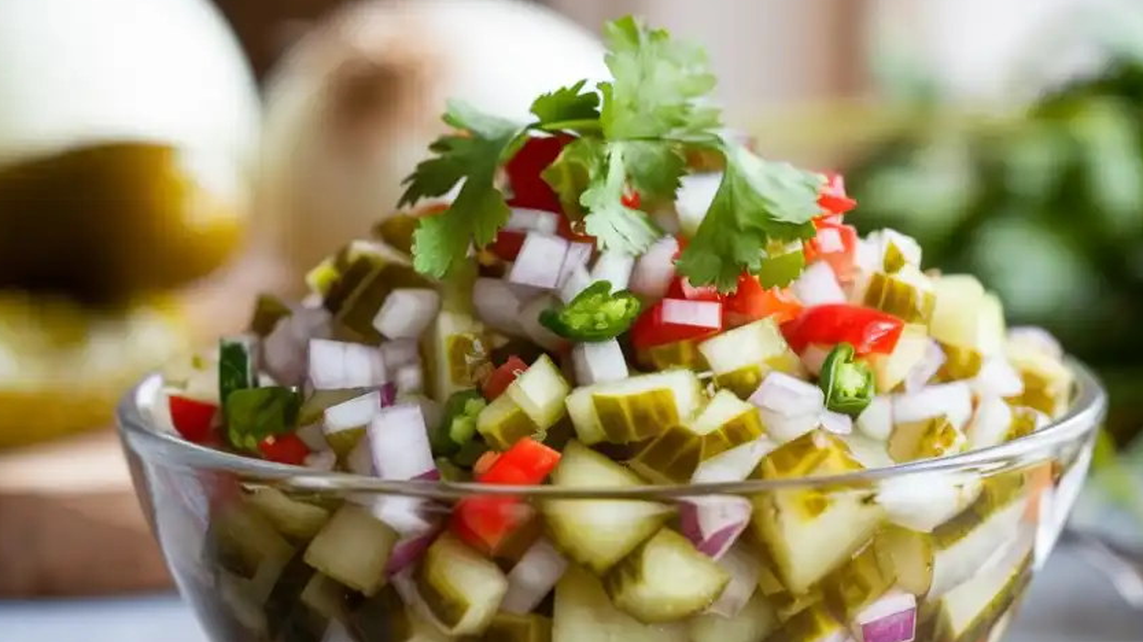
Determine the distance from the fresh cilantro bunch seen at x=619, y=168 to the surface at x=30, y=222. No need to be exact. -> 279 mm.
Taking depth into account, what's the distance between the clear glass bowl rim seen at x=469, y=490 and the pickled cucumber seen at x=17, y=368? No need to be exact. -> 248 mm.
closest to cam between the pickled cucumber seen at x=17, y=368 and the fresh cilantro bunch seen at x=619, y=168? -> The fresh cilantro bunch.
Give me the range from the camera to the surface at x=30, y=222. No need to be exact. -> 659 mm.
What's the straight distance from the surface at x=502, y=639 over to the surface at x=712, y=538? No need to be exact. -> 34 mm.
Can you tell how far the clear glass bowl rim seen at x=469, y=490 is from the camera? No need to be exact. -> 387 mm.
